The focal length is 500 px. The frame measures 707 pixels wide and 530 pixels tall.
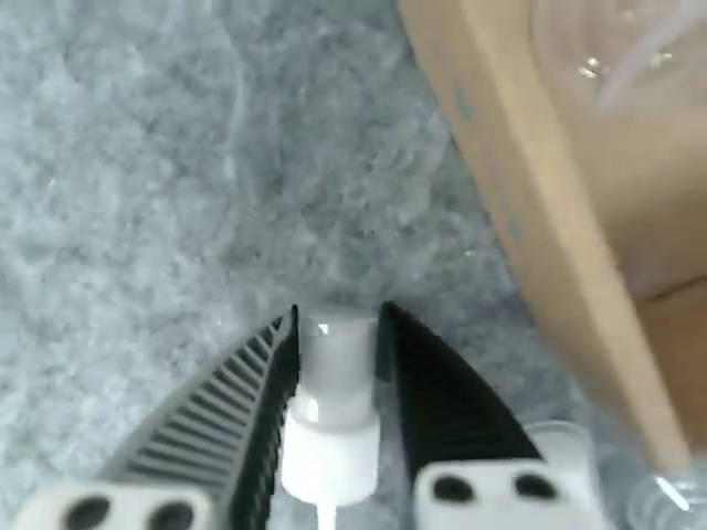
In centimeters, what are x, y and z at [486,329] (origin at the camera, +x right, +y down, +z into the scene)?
(3.5, 1.6, 13.1)

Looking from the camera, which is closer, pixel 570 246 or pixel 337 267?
pixel 570 246

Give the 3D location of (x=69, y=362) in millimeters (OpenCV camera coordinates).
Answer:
(-82, 27, 144)

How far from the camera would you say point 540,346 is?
131 mm

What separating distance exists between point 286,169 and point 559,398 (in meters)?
0.094

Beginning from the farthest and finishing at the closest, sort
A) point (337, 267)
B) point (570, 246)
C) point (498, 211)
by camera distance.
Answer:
point (337, 267), point (498, 211), point (570, 246)

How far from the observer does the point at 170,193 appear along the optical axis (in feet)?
0.436

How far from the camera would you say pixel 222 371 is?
0.353ft

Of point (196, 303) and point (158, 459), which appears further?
point (196, 303)

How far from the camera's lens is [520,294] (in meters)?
0.129

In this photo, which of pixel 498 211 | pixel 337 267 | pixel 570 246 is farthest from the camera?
pixel 337 267

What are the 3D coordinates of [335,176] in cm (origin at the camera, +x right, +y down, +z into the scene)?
(-0.4, -2.4, 12.8)

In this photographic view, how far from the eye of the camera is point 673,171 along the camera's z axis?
122mm

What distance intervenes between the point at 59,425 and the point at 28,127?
8.4 cm

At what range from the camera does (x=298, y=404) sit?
12.8 centimetres

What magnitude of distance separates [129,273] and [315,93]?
7.0 centimetres

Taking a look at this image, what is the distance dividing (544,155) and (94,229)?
0.117m

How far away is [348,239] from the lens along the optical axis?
0.130m

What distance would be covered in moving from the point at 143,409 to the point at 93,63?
0.094m

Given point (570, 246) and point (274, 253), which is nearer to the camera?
point (570, 246)

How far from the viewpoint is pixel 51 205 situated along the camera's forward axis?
13.6cm

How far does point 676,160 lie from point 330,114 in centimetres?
8.5

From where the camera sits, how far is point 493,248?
0.128 metres
